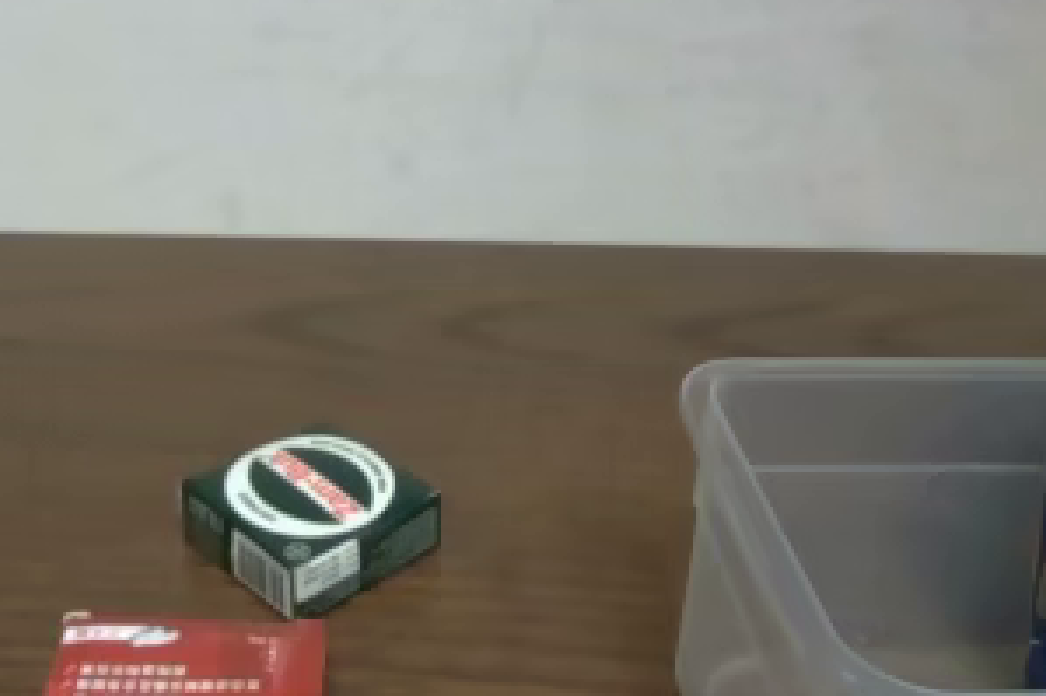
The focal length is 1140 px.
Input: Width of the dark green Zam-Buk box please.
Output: 2.7 inches
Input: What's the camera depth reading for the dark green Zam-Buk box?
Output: 14.3 inches
